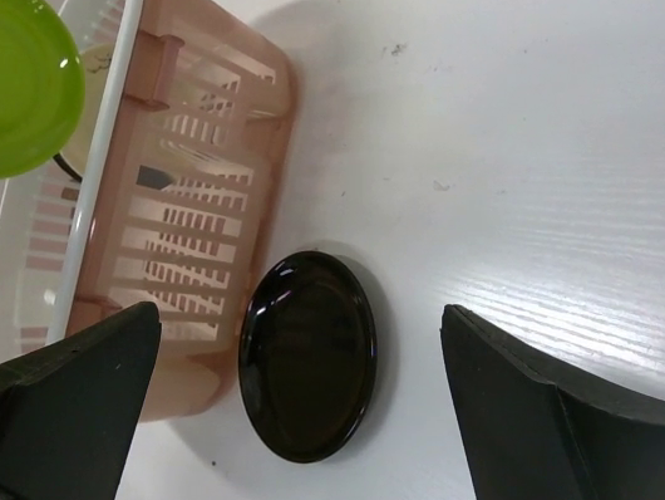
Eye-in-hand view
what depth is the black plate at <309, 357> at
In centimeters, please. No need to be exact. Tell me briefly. From the lens, the black plate at <309, 357> is about 36 cm away.
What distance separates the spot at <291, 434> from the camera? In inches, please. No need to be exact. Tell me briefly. The spot at <291, 434> is at a depth of 14 in.
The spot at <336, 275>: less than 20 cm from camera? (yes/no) no
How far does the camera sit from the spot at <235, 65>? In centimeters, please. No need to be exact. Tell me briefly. The spot at <235, 65> lies at roughly 38 cm from the camera.
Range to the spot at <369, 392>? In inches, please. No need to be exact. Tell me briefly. The estimated depth of the spot at <369, 392> from the camera is 12 in.
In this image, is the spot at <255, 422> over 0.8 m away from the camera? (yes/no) no
